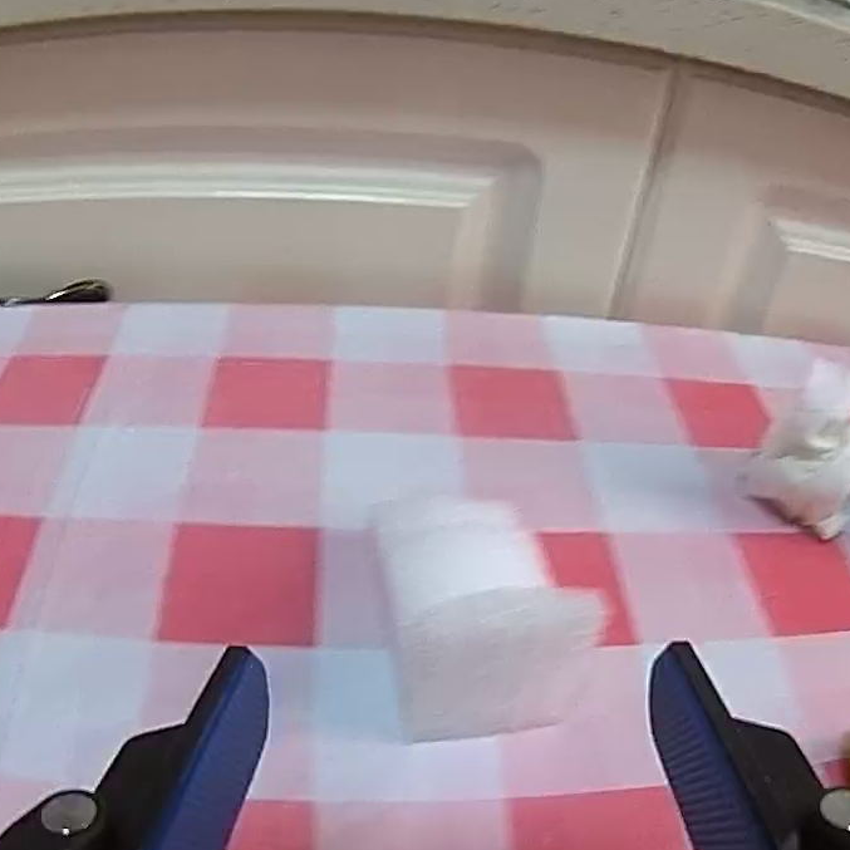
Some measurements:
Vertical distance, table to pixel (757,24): 7 inches
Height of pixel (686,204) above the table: 3 inches
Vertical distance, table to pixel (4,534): 0 inches
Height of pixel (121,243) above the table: 1 inch
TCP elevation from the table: 4 inches
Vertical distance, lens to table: 9 inches
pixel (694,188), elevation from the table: 3 inches
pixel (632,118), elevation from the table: 5 inches
